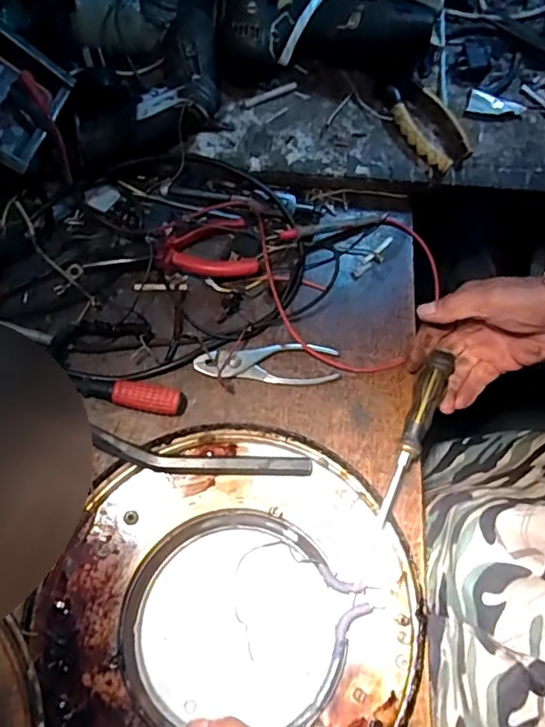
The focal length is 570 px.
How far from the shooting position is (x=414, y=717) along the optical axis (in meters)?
0.454

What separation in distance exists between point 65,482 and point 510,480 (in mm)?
395

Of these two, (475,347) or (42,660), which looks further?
(475,347)

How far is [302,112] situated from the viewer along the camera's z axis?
54.7 cm

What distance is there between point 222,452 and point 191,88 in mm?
304

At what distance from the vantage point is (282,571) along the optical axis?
0.444 meters

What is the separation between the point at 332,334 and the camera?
1.749ft

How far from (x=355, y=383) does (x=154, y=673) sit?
28.2 centimetres

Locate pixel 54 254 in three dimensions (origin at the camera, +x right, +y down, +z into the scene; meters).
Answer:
(-0.190, -0.095, 0.500)

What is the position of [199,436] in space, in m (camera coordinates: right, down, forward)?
(-0.061, 0.061, 0.476)

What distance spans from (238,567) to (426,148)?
410 mm

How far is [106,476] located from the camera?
0.457 meters

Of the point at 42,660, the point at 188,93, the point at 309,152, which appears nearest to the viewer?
the point at 42,660

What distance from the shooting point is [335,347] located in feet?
1.735

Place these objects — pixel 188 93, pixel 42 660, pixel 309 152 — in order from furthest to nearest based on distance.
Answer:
pixel 309 152
pixel 188 93
pixel 42 660

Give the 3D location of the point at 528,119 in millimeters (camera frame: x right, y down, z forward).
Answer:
(262, -249, 583)

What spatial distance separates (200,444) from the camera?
0.468 m

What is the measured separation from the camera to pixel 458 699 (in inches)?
16.47

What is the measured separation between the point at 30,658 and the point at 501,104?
0.644m

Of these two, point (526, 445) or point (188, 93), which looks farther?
point (526, 445)

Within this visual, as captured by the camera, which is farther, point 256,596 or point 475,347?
point 475,347

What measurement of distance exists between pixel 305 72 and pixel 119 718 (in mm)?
572

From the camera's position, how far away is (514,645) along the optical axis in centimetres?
37.3
